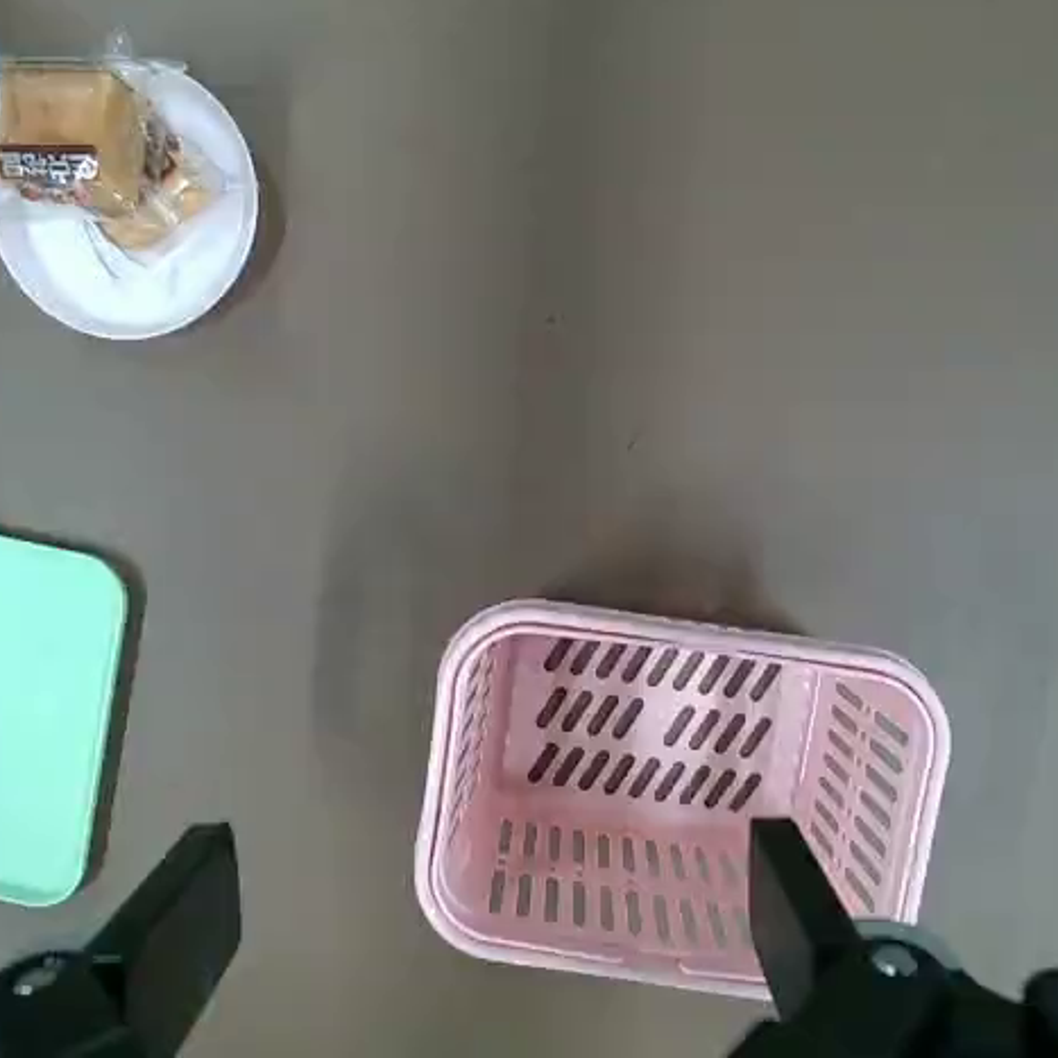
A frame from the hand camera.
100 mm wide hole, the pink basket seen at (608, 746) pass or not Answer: no
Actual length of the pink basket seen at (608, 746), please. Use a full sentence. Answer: The overall length of the pink basket seen at (608, 746) works out to 276 mm.
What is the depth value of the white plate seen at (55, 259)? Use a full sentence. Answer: The white plate seen at (55, 259) lies at roughly 600 mm from the camera.
